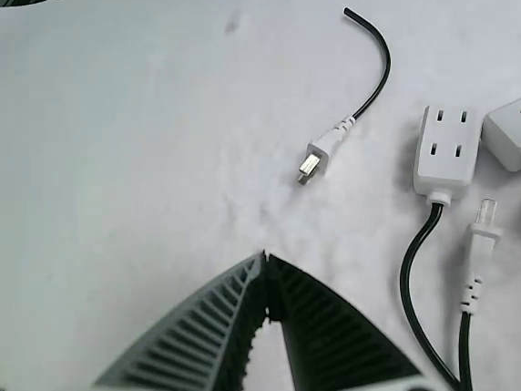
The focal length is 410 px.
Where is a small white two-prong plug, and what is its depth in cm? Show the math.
Location: (483, 235)
Opposite edges: (460, 305), (494, 201)
Span in pixels = sqrt((494 - 460)^2 + (305 - 201)^2) = 109 px
Physical span: about 4.5 cm
Depth = focal length * physical span / span in pixels = 410 * 4.5 / 109 = 16.9 cm
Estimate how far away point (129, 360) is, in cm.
8.4
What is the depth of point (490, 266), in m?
0.172
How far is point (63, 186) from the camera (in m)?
0.252
